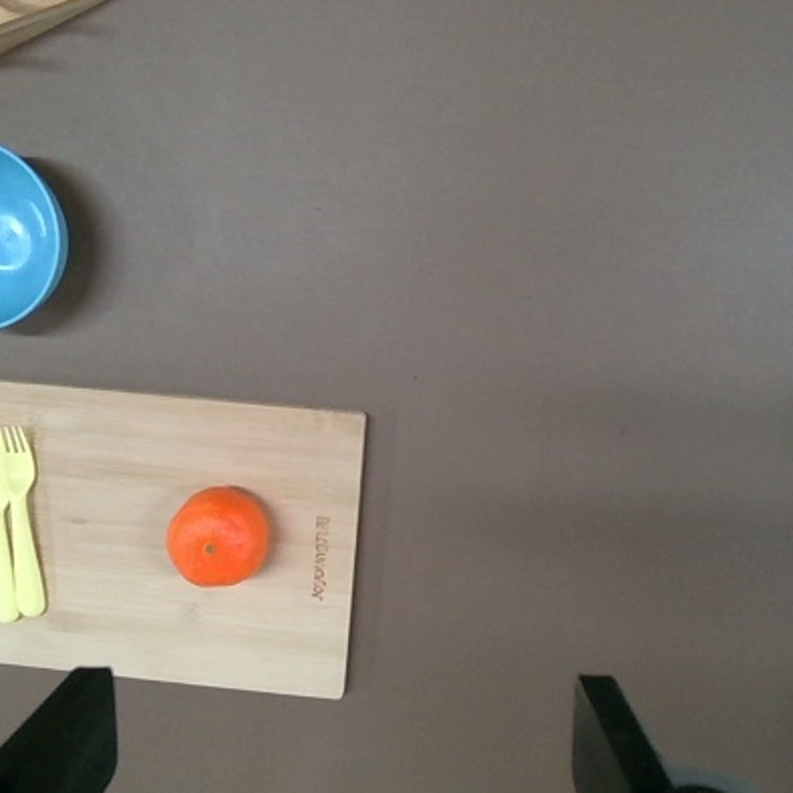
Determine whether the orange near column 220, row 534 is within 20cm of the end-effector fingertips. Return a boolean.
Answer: False
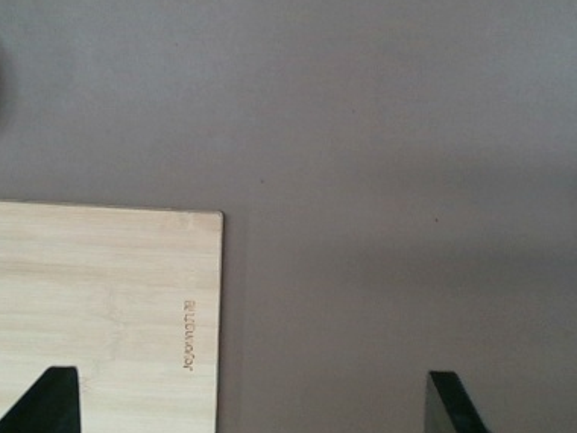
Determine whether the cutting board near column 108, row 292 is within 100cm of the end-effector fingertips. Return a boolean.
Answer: True
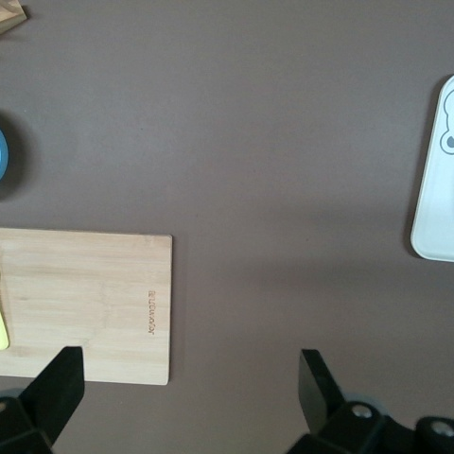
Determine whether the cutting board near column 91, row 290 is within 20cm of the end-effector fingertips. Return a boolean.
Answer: False
